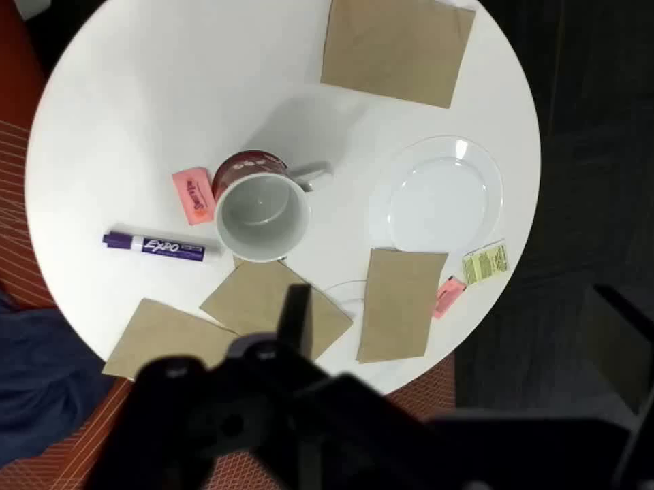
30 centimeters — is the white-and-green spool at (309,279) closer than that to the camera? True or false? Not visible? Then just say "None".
None
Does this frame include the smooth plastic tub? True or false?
false
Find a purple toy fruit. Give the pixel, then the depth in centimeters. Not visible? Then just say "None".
None
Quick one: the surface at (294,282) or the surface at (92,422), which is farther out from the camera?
the surface at (92,422)
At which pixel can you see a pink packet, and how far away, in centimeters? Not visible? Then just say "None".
(194,196), 54.7 centimeters
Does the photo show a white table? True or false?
true
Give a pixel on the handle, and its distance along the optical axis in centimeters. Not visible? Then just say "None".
(313,173), 53.8 centimeters
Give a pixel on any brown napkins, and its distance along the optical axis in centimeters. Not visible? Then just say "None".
(402,305), 68.3 centimeters
